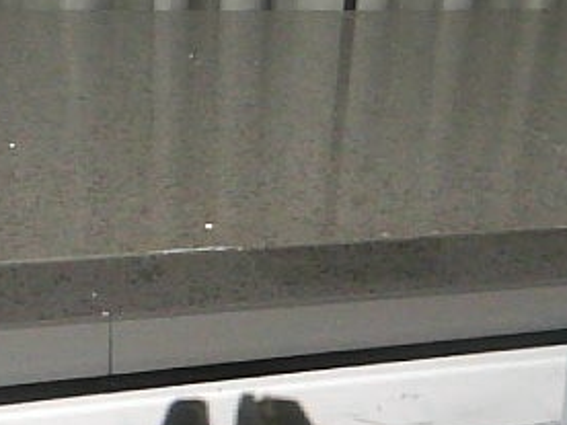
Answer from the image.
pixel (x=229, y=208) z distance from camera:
66 centimeters.
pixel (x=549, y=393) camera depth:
66 centimeters.
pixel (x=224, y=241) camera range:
61 centimeters.
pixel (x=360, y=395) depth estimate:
64 centimeters.
